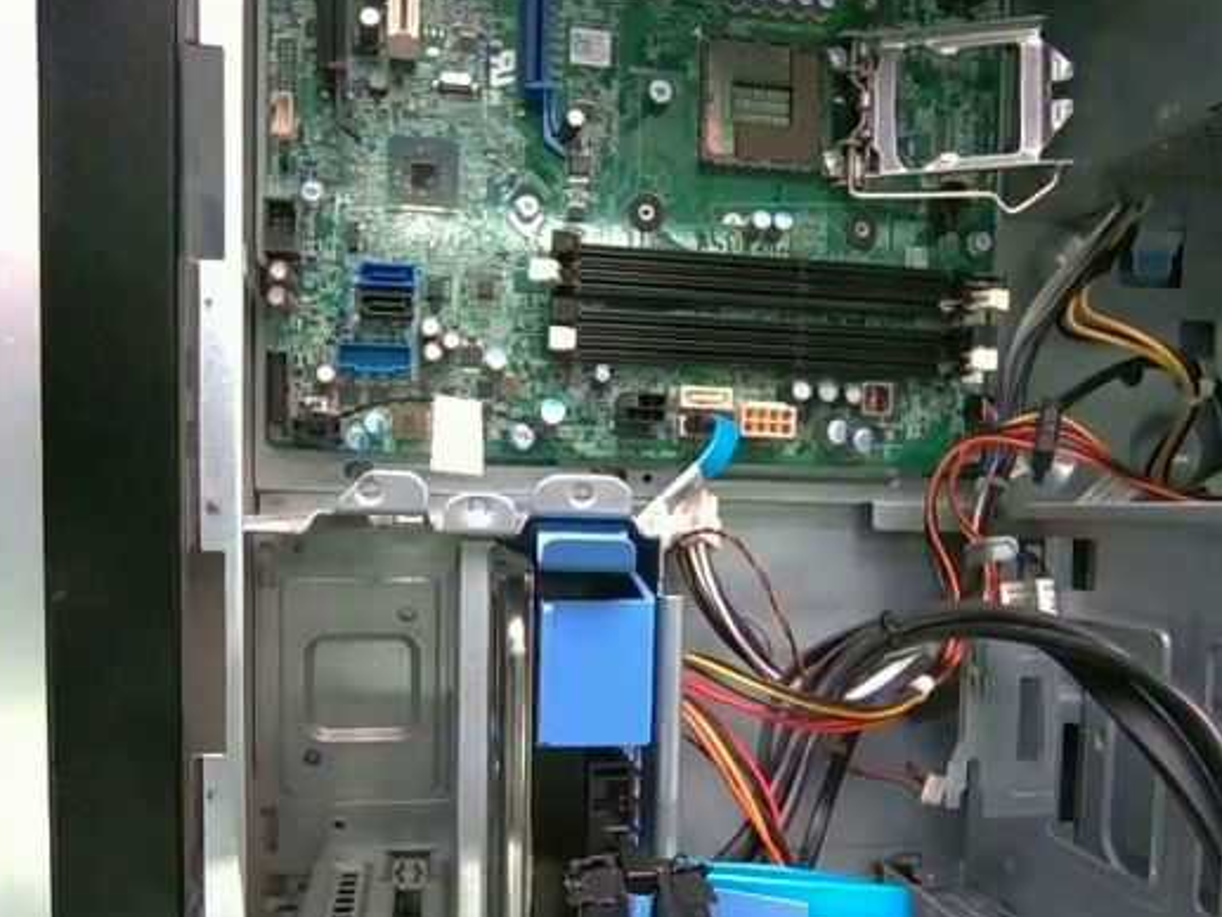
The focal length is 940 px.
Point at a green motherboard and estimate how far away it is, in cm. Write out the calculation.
Pixel: (551, 204)
Endpoints: (263, 228), (991, 228)
Size in the image = 991 − 263 = 728 px
Actual size ≈ 24.6 cm
Depth = focal length × actual size ÷ size in the image = 940 × 24.6 ÷ 728 = 31.8 cm
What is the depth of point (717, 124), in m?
0.310
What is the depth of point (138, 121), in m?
0.135
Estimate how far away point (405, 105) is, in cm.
29.4
